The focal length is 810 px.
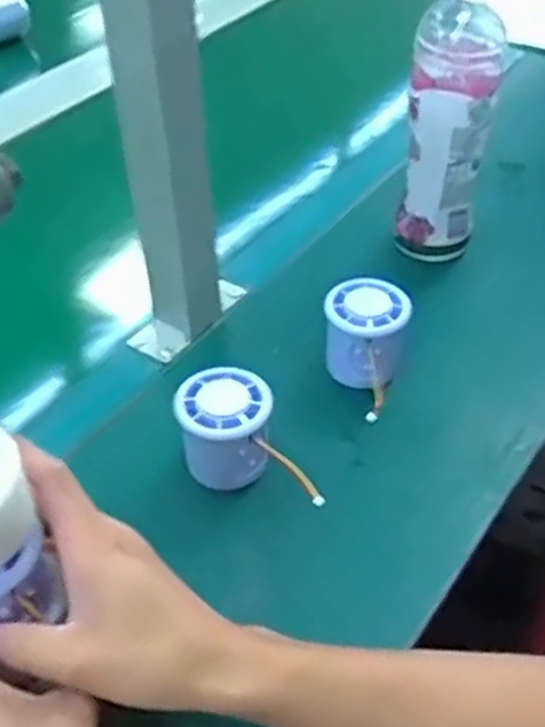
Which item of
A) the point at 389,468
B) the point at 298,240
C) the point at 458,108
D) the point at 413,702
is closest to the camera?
the point at 413,702

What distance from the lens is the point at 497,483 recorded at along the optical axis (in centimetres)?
52.2

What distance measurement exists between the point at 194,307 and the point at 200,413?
131mm

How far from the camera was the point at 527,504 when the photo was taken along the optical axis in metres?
0.862

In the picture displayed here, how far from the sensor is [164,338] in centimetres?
60.4

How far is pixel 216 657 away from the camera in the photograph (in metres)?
0.342

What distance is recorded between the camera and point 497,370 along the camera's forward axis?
57.3 centimetres

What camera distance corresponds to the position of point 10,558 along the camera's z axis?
1.149 feet

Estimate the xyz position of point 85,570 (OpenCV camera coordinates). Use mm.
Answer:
(-79, 89, 345)

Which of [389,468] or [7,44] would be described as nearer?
[389,468]

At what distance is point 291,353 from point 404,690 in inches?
11.46

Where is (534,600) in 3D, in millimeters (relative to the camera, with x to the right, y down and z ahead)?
(337, 306, 1011)

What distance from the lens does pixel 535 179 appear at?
778 mm

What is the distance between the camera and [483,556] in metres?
1.022

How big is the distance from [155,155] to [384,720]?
13.81 inches

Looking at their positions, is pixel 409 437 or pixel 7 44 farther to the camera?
pixel 7 44

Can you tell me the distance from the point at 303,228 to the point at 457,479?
0.264 metres

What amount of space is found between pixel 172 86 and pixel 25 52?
1.976 feet

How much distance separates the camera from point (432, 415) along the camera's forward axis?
54.8 cm

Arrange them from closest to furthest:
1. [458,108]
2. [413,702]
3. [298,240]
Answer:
[413,702] < [458,108] < [298,240]

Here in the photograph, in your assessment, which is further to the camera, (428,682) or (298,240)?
(298,240)

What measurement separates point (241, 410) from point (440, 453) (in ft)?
0.470

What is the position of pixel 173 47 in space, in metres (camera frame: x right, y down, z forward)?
(-0.054, -0.174, 0.474)
